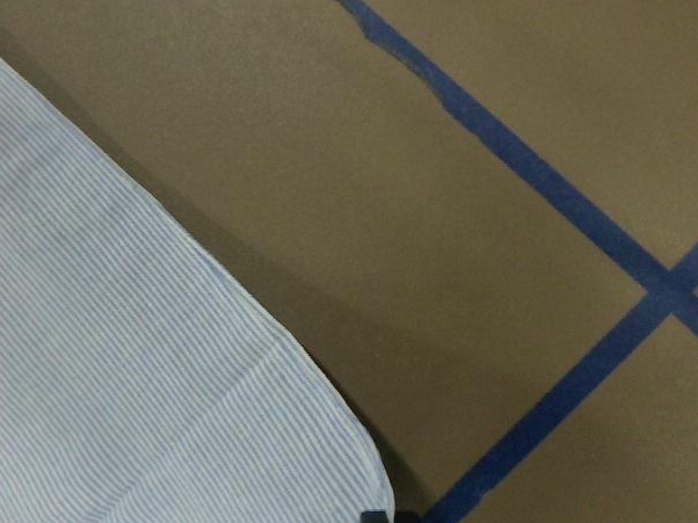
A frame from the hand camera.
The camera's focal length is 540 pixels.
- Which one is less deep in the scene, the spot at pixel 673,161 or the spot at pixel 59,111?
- The spot at pixel 673,161
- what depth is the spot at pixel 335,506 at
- About 0.187 m
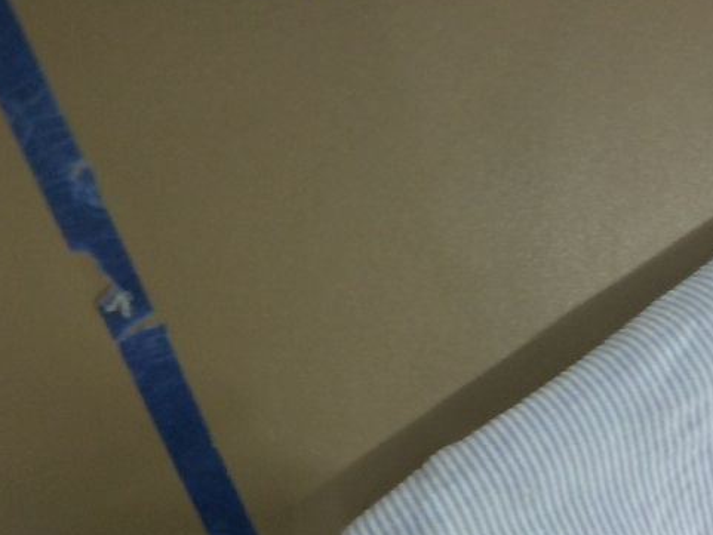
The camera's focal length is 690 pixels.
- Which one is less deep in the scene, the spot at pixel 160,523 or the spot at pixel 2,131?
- The spot at pixel 2,131
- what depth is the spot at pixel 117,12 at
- About 0.138 m
